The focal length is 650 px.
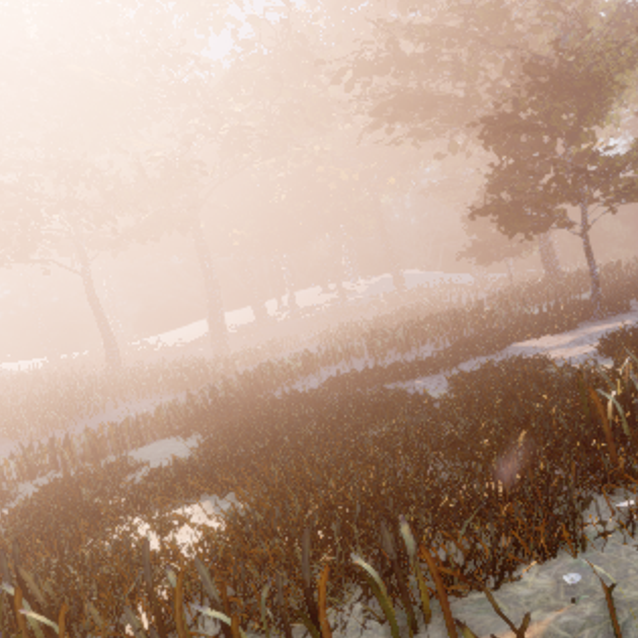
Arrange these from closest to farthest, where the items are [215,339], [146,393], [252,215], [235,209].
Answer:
[146,393] < [215,339] < [235,209] < [252,215]

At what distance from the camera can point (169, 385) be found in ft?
131

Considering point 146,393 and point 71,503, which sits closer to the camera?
point 71,503

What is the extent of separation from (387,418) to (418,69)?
82.2ft

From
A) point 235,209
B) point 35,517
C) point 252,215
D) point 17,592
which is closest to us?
point 17,592

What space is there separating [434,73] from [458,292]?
27.1 meters

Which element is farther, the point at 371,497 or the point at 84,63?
the point at 84,63

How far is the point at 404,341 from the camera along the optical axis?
88.4ft

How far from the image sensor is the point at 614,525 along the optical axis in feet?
18.4

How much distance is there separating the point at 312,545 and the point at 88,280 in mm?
41249

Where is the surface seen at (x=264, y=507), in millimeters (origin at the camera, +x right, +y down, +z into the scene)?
(-717, 2670, 9205)

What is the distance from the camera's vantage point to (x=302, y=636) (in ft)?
18.2

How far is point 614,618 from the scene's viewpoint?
3918 mm

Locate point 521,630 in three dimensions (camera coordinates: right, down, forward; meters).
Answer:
(1.41, 2.17, 4.27)

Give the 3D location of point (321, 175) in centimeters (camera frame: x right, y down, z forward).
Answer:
(57, -1325, 6128)

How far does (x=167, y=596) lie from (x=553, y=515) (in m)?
4.14

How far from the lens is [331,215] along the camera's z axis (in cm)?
7496

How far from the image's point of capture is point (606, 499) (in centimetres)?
610

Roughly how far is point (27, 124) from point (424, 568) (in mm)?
44822

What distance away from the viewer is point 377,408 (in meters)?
14.1

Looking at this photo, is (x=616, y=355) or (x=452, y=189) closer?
(x=616, y=355)

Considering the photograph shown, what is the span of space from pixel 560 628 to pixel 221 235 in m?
72.1

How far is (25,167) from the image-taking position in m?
42.1
